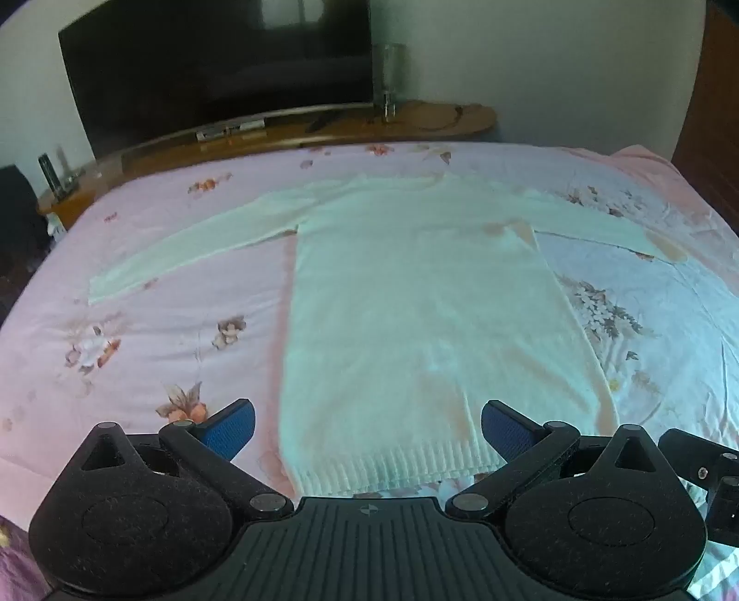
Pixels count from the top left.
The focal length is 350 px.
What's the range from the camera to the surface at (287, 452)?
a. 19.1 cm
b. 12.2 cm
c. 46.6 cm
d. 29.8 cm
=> d. 29.8 cm
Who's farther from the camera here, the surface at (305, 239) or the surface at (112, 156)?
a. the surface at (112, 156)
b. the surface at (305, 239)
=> a. the surface at (112, 156)
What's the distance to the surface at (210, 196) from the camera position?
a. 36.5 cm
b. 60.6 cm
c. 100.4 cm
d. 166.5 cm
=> b. 60.6 cm
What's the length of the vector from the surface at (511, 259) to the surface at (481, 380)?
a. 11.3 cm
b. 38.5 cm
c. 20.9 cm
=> c. 20.9 cm
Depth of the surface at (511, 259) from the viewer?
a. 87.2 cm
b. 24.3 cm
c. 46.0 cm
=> c. 46.0 cm
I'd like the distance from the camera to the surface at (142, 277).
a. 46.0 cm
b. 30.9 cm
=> a. 46.0 cm
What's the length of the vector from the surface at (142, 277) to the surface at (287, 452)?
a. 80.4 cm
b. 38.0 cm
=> b. 38.0 cm
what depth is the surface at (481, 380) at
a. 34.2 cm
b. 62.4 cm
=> a. 34.2 cm
